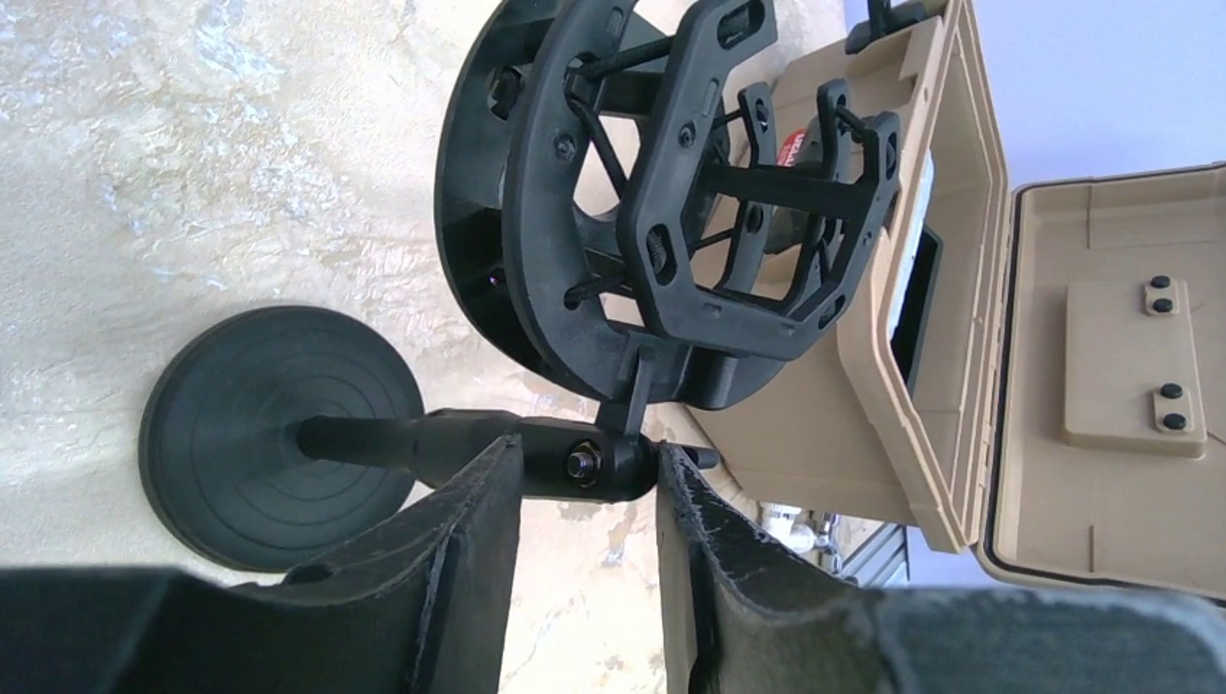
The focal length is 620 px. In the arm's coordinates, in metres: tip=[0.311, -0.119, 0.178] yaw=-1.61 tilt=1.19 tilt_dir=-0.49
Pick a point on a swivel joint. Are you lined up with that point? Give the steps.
Swivel joint: pixel (586, 460)
Going straight down, the gripper lands at: (589, 454)
Offset right in the picture ≈ -0.005 m
Offset up in the picture ≈ -0.001 m
Picture right, in the arm's axes = (cos(yaw), sin(yaw)) = (cos(-1.61), sin(-1.61)) = (-0.039, -0.999)
Picture up, in the arm's axes = (-sin(yaw), cos(yaw)) = (0.999, -0.039)
Move = offset right · picture right + offset up · picture up = -0.005 · (-0.039, -0.999) + (-0.001) · (0.999, -0.039) = (-0.001, 0.005) m
Target = tip + move = (0.311, -0.119) + (-0.001, 0.005) = (0.310, -0.114) m
Distance to move = √((-0.001)² + 0.005²) = 0.005 m
Lined up (within 0.02 m)? 0.005 < 0.02, so yes
